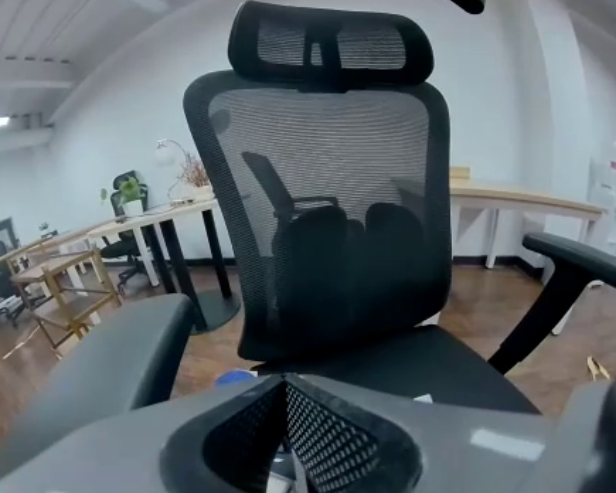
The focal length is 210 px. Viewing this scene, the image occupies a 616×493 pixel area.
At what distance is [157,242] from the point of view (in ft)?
4.026

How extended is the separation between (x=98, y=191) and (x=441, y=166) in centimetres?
344.8

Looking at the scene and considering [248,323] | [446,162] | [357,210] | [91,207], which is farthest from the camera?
[91,207]

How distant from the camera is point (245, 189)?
1.079ft

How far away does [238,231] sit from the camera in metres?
0.327

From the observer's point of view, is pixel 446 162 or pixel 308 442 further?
pixel 446 162

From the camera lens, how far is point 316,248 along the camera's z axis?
0.363 metres

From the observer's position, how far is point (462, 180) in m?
1.236

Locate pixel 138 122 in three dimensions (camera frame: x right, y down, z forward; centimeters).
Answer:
(-170.1, -136.3, 168.0)

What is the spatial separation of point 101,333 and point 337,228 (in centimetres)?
34.6

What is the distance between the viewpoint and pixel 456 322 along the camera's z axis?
111.2 centimetres

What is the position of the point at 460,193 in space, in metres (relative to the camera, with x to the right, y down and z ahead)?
(0.559, -0.203, 0.712)

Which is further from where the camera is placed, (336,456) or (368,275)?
(368,275)

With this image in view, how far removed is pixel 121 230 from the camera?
68.1 centimetres

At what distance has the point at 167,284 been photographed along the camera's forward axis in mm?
1304

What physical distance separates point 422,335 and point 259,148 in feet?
1.710

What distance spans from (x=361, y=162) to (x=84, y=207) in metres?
3.770

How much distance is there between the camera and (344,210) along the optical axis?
37.2cm

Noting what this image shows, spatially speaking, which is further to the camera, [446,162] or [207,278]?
[207,278]

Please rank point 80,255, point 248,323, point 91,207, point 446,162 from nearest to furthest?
point 248,323 → point 446,162 → point 80,255 → point 91,207

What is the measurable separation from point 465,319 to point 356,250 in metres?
1.224

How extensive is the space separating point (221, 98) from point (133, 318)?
1.172 feet

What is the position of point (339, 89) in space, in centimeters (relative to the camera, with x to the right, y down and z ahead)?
(6.4, -29.1, 35.9)
